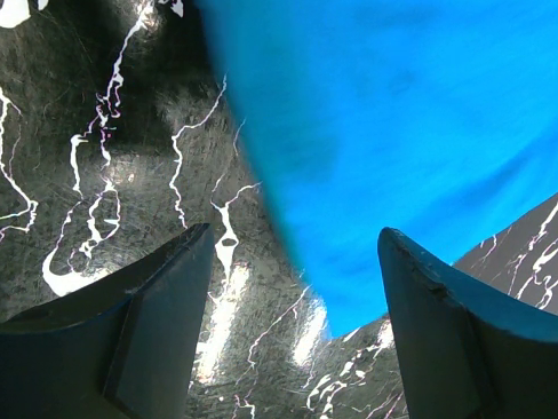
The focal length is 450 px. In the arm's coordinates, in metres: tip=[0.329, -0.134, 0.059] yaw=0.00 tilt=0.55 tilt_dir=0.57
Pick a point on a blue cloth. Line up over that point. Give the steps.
Blue cloth: pixel (407, 47)
Going straight down, the gripper lands at: (243, 167)
Offset right in the picture ≈ 0.062 m
Offset up in the picture ≈ 0.047 m
Picture right, in the arm's axes = (cos(yaw), sin(yaw)) = (cos(0.00), sin(0.00)) = (1.000, 0.000)
Picture up, in the arm's axes = (-sin(yaw), cos(yaw)) = (0.000, 1.000)
Move = offset right × picture right + offset up × picture up = 0.062 × (1.000, 0.000) + 0.047 × (0.000, 1.000) = (0.062, 0.047) m
Goal = tip + move = (0.329, -0.134) + (0.062, 0.047) = (0.391, -0.087) m
Length of the move = √(0.062² + 0.047²) = 0.078 m
Lined up before the move (within 0.02 m)? 0.078 ≥ 0.02, so no
